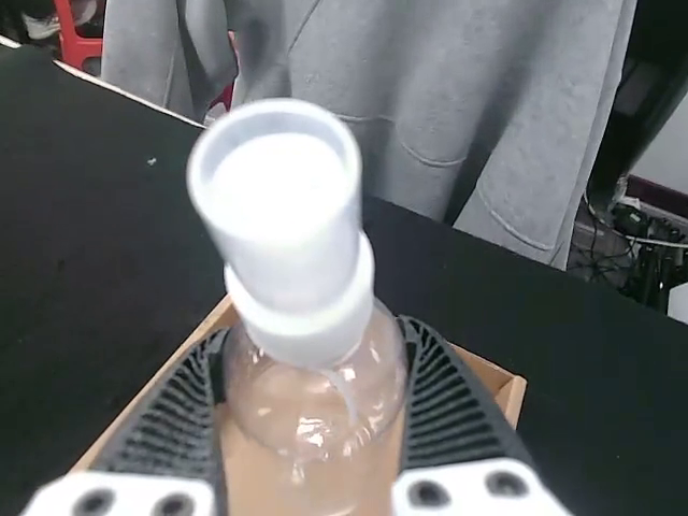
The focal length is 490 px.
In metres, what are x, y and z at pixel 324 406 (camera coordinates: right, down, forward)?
(-0.003, 0.034, 0.106)

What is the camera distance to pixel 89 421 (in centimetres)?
25.4

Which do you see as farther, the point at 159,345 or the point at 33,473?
the point at 159,345

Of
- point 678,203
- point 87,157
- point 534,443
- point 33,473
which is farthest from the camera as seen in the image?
point 678,203

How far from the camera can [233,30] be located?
0.541m

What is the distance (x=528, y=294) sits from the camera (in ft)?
1.077

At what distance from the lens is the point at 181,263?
1.048 feet

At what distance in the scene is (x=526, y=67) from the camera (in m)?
0.421

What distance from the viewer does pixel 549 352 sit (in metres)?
0.303

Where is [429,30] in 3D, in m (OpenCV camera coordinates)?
(0.081, -0.196, 0.434)

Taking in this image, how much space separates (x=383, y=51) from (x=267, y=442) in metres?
0.427

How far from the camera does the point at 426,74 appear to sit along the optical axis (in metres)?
0.456

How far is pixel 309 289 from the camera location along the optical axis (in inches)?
3.07

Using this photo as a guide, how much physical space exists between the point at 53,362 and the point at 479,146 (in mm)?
409

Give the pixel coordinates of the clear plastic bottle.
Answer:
[307, 419]

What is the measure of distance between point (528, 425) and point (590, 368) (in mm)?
60

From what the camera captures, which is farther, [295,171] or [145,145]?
[145,145]

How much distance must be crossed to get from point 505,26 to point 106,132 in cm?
34.0
